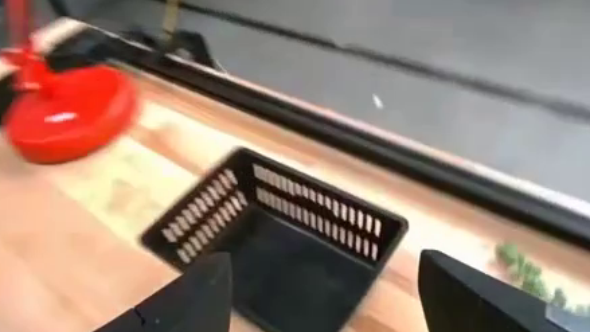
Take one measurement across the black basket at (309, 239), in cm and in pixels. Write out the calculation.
True size ~ 15.2 cm
Edges: (202, 181), (363, 295)
Size in pixels = sqrt((363 - 202)**2 + (295 - 181)**2) = 197 px
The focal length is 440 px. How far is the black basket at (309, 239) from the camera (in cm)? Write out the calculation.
Distance = focal length * true size / size in pixels = 440 * 15.2 / 197 = 33.9 cm
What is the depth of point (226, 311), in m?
0.093
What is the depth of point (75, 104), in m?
0.487
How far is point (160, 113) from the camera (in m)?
0.498
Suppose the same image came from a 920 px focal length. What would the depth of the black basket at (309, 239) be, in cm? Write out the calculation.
Distance = focal length * true size / size in pixels = 920 * 15.2 / 197 = 71.0 cm
